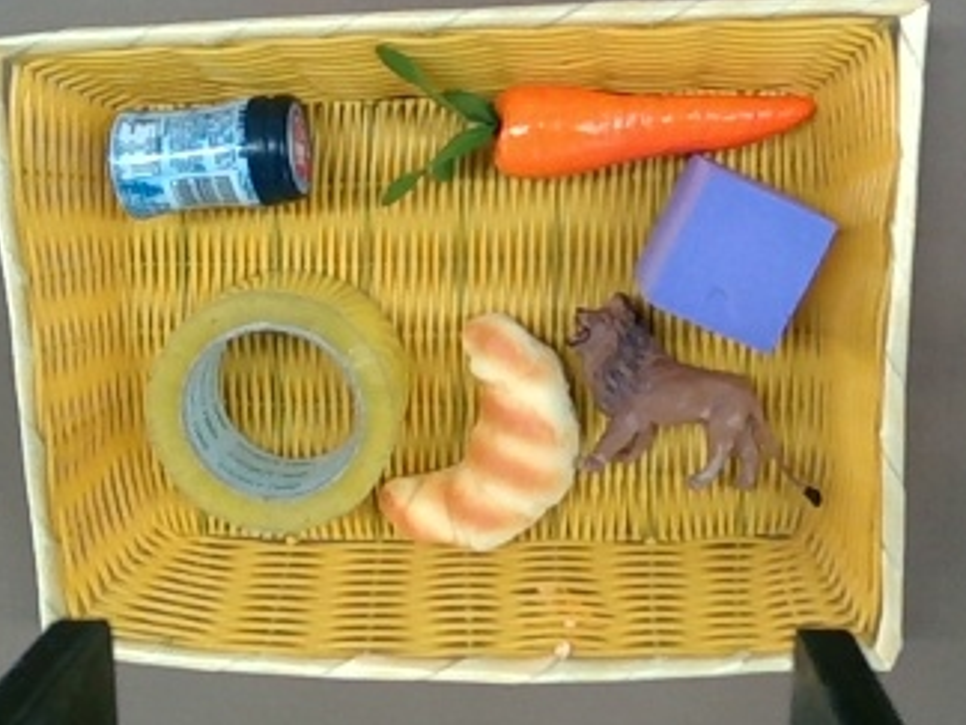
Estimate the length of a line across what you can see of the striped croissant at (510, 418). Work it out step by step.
Real size ≈ 10.3 cm
Opposite edges: (446, 542), (547, 349)
Size in pixels = √((547 − 446)² + (542 − 349)²) = 218 px
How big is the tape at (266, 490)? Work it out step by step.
Real size ≈ 11.5 cm
Opposite edges: (147, 405), (403, 405)
Size in pixels = 403 − 147 = 256 px
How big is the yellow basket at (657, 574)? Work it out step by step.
Real size ≈ 38.4 cm
Opposite edges: (15, 364), (903, 330)
Size in pixels = √((903 − 15)² + (364 − 330)²) = 889 px
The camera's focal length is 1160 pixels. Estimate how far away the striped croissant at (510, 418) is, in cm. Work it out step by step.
Depth = focal length × real size / size in pixels = 1160 × 10.3 / 218 = 54.8 cm
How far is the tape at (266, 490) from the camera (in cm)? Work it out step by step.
Depth = focal length × real size / size in pixels = 1160 × 11.5 / 256 = 52.1 cm
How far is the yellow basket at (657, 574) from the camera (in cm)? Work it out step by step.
Depth = focal length × real size / size in pixels = 1160 × 38.4 / 889 = 50.1 cm
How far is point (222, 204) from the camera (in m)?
0.51
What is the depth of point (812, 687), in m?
0.13
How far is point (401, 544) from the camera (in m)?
0.57
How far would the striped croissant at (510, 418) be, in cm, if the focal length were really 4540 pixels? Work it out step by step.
Depth = focal length × real size / size in pixels = 4540 × 10.3 / 218 = 214.5 cm
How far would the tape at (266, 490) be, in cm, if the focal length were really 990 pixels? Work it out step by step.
Depth = focal length × real size / size in pixels = 990 × 11.5 / 256 = 44.5 cm
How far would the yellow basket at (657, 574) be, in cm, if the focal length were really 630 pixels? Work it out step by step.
Depth = focal length × real size / size in pixels = 630 × 38.4 / 889 = 27.2 cm
